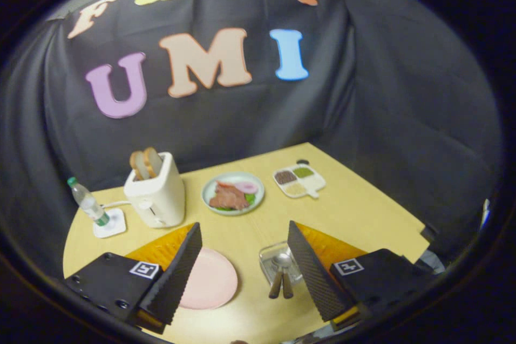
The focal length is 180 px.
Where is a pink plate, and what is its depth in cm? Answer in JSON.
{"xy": [211, 281], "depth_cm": 28.6}
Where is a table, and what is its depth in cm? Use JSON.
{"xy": [362, 209], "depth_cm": 44.5}
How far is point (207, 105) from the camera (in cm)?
70.7
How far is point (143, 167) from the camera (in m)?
0.437
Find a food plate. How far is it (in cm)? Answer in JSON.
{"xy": [233, 193], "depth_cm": 51.8}
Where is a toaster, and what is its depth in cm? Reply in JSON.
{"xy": [158, 193], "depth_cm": 36.9}
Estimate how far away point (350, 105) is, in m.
0.819
